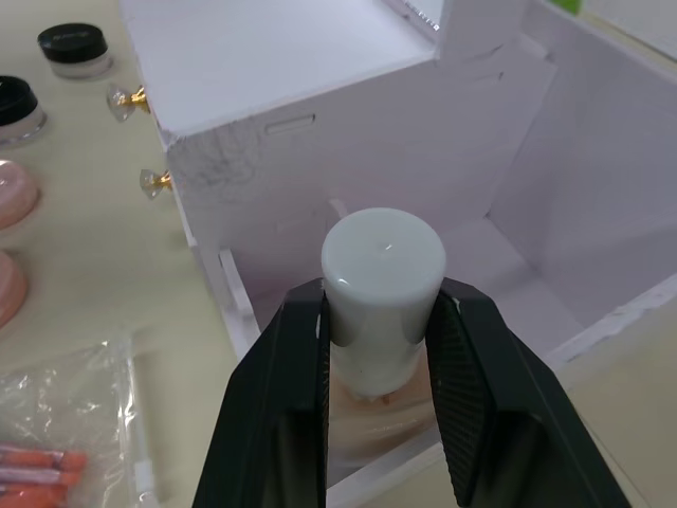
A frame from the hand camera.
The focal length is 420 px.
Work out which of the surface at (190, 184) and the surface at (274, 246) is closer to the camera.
surface at (190, 184)
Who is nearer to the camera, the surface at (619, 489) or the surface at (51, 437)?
surface at (619, 489)
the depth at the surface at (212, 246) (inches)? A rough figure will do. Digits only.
7
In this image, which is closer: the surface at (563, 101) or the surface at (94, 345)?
surface at (563, 101)
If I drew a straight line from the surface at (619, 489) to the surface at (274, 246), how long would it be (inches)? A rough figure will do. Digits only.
7
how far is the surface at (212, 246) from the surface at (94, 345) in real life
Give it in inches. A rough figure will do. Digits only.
4
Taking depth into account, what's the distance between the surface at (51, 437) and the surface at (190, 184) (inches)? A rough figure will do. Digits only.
6
